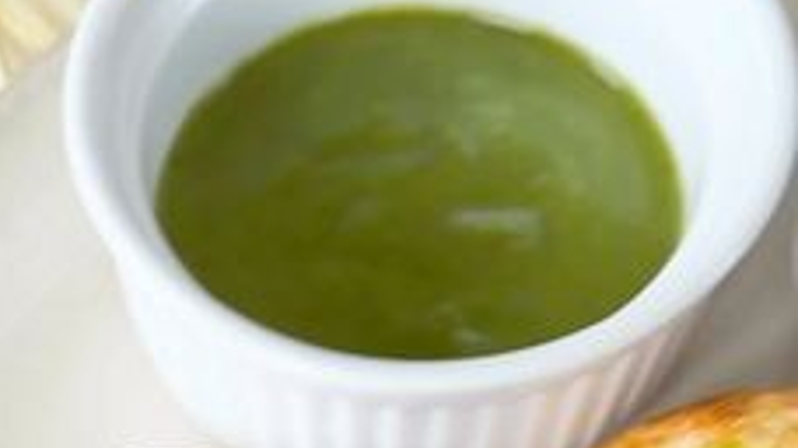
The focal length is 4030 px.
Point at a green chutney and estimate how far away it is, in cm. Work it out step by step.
Position in the image: (418, 190)
Edge pixels: (159, 183), (677, 190)
Apparent size = sqrt((677 - 159)**2 + (190 - 183)**2) = 518 px
Physical size ~ 5.5 cm
Distance = focal length * physical size / apparent size = 4030 * 5.5 / 518 = 42.8 cm
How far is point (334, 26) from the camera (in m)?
0.441
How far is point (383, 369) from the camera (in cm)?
41.1
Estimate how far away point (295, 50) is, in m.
0.440
